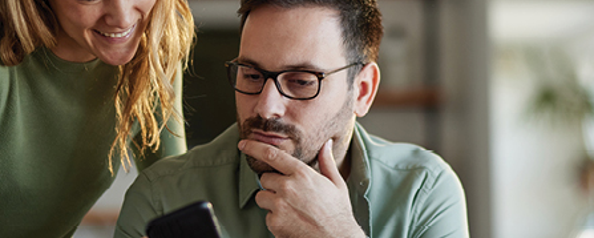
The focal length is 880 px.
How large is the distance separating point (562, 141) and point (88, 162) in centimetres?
316

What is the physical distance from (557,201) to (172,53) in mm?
3136

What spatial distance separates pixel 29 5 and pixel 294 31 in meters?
0.40

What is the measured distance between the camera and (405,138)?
4957 millimetres

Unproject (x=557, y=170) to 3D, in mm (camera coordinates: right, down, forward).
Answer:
(1288, 257, 4230)

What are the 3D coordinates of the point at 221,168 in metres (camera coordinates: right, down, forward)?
(-0.12, 0.08, 1.45)

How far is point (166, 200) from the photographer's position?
4.64 feet

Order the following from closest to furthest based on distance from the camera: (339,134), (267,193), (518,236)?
1. (267,193)
2. (339,134)
3. (518,236)

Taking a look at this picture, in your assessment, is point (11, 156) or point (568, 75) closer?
point (11, 156)

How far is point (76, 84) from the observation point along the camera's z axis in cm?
150

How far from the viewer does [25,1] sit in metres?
1.38

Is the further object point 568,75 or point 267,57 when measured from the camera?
point 568,75

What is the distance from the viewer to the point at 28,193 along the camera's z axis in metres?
1.49

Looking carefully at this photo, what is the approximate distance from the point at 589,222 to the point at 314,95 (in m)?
3.26

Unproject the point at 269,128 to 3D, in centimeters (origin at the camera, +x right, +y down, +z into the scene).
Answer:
(-4, 1, 133)

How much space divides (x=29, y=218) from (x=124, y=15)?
1.27ft

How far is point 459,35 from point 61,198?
368 centimetres

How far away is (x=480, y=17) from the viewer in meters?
4.42

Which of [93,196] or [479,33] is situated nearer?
[93,196]

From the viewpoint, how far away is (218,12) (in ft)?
16.4

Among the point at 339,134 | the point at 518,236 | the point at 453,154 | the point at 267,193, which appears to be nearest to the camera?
the point at 267,193

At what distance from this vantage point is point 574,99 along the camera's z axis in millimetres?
4227

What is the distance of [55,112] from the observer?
1480 millimetres
